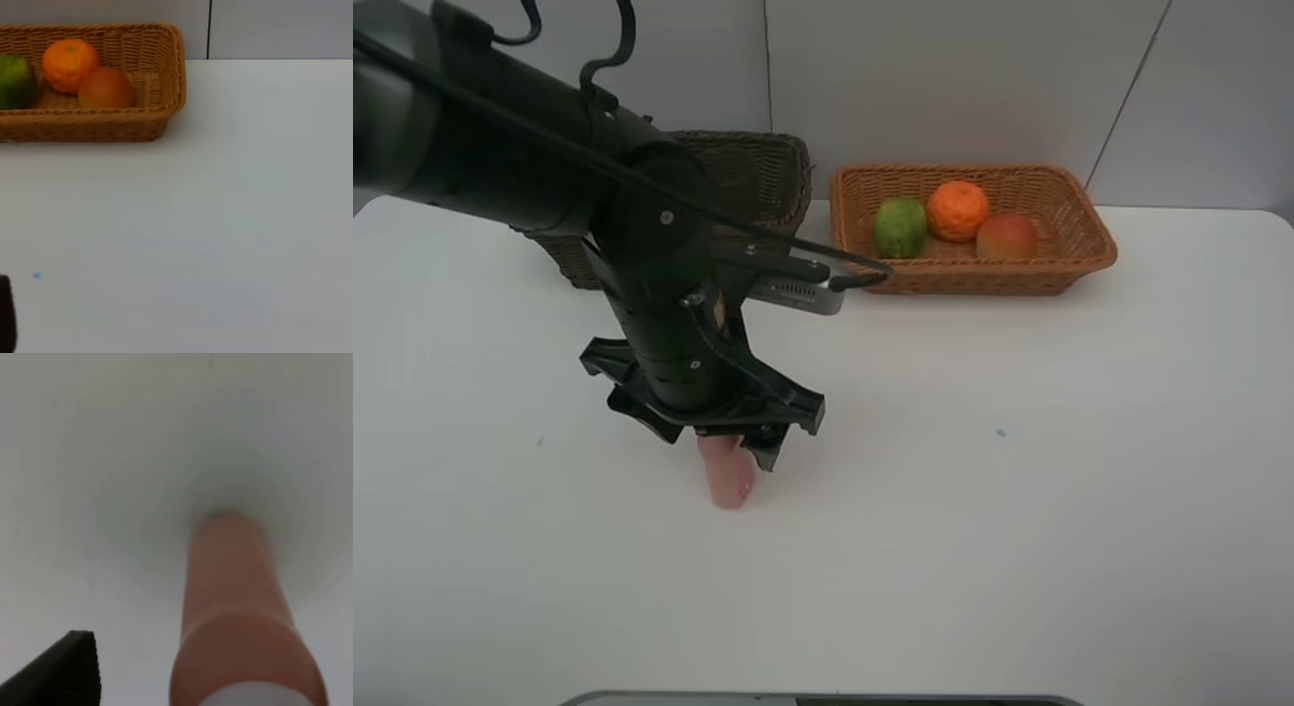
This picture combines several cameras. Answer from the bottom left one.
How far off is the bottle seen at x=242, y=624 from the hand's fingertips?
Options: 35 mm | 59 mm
35 mm
